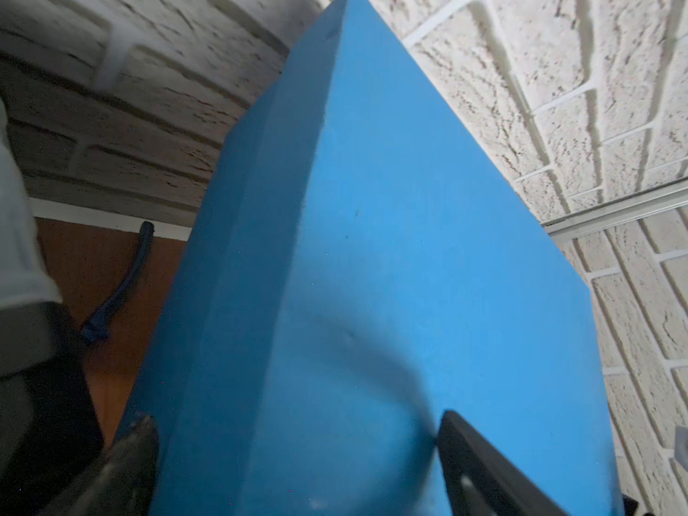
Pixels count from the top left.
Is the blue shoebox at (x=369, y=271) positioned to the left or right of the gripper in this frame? Right, as far as I can tell.
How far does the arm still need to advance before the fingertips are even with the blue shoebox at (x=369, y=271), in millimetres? Around 17 millimetres forward.
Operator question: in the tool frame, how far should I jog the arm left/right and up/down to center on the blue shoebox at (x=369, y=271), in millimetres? Move the gripper 20 millimetres right and 38 millimetres up.
